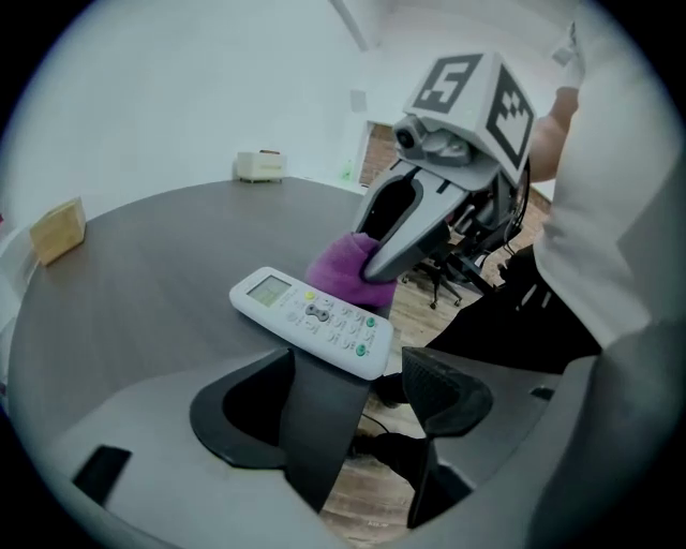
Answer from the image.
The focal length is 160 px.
- Determine whether the white rectangular remote control located at (x=312, y=318) is wider than 20 mm.
- yes
- What is the depth value of the white rectangular remote control located at (x=312, y=318)?
- 116 mm
